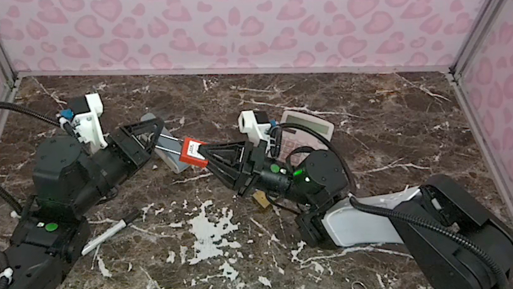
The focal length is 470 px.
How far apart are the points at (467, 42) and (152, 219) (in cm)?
88.9
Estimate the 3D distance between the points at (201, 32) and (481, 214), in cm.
78.2
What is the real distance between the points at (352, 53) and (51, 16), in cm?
76.2
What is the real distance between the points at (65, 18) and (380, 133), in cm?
80.1
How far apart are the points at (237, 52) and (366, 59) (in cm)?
34.7
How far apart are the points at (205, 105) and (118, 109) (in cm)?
21.4
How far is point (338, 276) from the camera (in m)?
0.890
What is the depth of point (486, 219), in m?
0.537
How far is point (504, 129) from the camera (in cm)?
110.5
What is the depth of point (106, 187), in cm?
67.2
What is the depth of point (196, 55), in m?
1.225
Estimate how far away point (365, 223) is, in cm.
64.4
